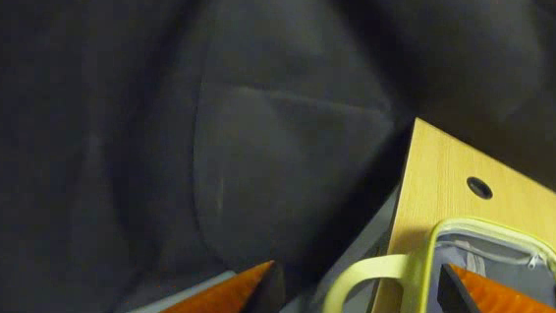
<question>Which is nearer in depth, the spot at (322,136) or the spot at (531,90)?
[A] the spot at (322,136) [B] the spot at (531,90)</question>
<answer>B</answer>
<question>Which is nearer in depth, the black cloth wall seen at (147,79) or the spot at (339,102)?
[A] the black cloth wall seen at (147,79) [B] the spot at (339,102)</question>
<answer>A</answer>
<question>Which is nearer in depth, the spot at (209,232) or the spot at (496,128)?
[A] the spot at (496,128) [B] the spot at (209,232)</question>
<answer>A</answer>
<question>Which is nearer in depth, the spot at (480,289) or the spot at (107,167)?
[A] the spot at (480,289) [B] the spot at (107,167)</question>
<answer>A</answer>
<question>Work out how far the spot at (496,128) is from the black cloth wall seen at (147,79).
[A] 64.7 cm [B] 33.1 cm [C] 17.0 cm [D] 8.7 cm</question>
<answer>A</answer>
